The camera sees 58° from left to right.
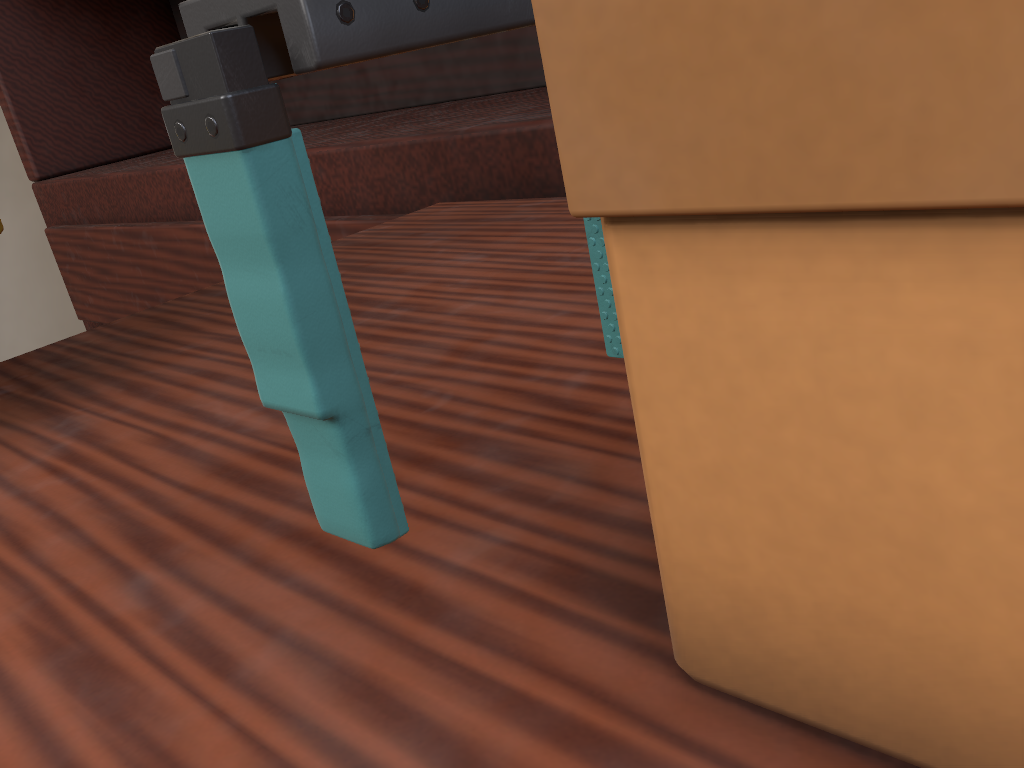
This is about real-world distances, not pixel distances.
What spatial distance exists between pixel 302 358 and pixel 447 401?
24.6 centimetres

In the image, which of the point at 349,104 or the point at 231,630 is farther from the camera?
the point at 349,104

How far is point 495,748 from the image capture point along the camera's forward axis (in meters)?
0.22

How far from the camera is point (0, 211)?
2.48m

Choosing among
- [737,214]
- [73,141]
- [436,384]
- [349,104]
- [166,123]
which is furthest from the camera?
[73,141]

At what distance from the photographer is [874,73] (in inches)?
5.31

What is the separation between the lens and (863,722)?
0.19 metres

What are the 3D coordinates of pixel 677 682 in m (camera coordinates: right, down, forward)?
(0.041, 0.074, 0.230)

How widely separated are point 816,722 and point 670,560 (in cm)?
4.6

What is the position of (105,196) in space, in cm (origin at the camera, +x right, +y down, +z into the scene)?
(-74.9, -34.5, 170.0)

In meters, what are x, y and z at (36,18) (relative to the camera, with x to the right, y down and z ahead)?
(-0.959, -0.737, 1.861)

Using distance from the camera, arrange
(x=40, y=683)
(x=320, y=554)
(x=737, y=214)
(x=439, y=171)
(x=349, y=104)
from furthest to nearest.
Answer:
1. (x=349, y=104)
2. (x=439, y=171)
3. (x=320, y=554)
4. (x=40, y=683)
5. (x=737, y=214)

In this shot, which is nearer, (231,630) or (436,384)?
(231,630)

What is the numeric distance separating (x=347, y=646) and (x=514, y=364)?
22.6cm

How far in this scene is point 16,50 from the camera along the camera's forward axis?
1841 millimetres

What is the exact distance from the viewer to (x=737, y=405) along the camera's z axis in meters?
0.18

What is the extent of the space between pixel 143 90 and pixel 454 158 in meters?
1.30

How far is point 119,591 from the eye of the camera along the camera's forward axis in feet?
1.09

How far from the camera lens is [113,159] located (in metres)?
2.00

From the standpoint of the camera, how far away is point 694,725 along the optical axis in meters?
0.21

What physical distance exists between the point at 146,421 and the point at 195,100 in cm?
36.1

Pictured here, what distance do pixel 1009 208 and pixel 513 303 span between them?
0.45 meters
